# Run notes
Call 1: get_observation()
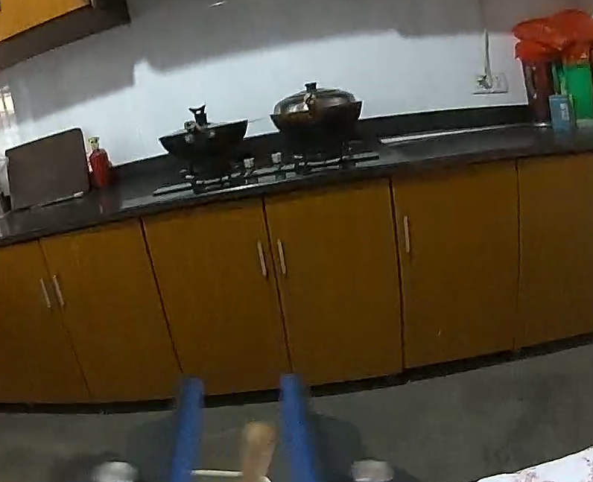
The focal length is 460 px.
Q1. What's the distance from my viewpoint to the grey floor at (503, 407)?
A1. roughly 1.31 m

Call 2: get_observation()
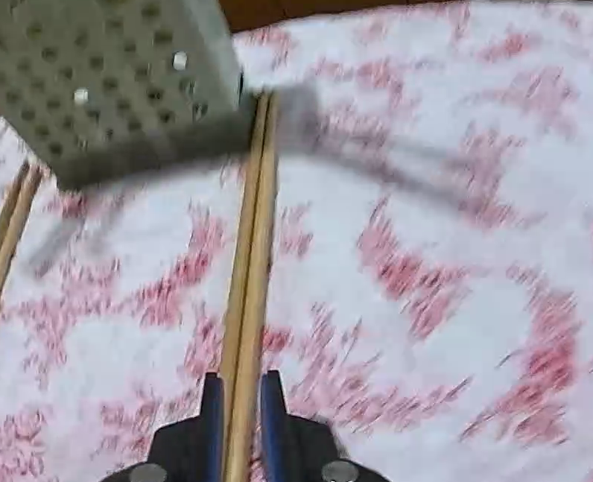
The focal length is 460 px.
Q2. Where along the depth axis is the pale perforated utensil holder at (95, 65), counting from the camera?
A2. roughly 0.19 m

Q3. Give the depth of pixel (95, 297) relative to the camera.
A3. roughly 0.20 m

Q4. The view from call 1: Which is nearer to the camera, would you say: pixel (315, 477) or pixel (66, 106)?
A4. pixel (315, 477)

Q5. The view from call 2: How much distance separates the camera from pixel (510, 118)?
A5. roughly 0.22 m

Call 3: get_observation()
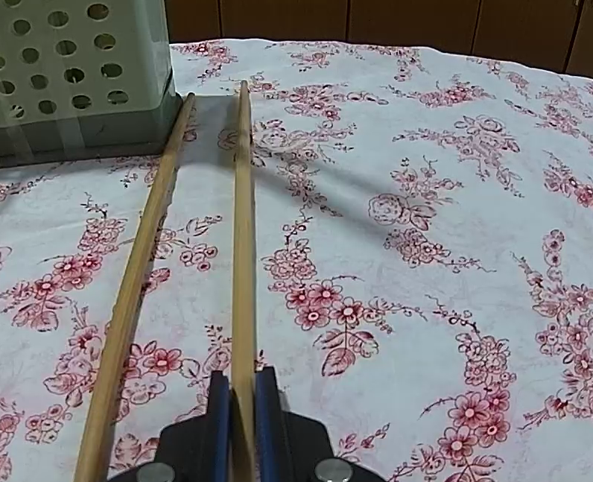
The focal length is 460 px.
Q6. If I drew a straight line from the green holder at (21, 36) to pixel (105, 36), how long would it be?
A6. roughly 0.04 m

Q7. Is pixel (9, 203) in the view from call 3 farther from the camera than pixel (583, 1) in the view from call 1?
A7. no

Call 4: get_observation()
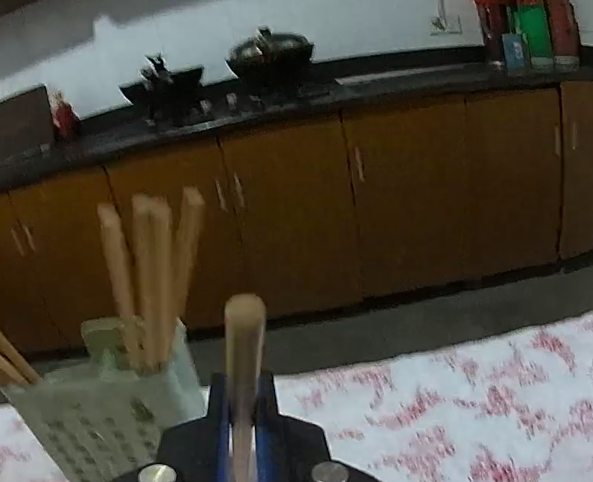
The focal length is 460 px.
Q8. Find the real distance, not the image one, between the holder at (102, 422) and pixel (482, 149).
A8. roughly 1.46 m

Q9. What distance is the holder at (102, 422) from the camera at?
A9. roughly 0.27 m

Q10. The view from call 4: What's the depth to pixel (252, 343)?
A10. roughly 0.09 m

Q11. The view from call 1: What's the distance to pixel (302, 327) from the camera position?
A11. roughly 1.47 m

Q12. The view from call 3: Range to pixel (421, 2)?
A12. roughly 1.24 m

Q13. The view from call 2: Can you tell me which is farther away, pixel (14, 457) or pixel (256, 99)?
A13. pixel (256, 99)

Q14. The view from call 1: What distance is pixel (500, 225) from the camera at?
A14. roughly 1.37 m

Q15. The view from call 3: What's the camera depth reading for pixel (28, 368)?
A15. roughly 0.13 m

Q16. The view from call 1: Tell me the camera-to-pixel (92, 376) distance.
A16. roughly 1.53 m

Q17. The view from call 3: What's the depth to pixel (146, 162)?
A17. roughly 0.21 m

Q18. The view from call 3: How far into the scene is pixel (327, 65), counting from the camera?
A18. roughly 0.29 m

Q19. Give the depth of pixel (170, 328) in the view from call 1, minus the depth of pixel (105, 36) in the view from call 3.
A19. 1.30 m

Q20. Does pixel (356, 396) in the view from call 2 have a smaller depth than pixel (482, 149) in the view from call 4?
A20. yes

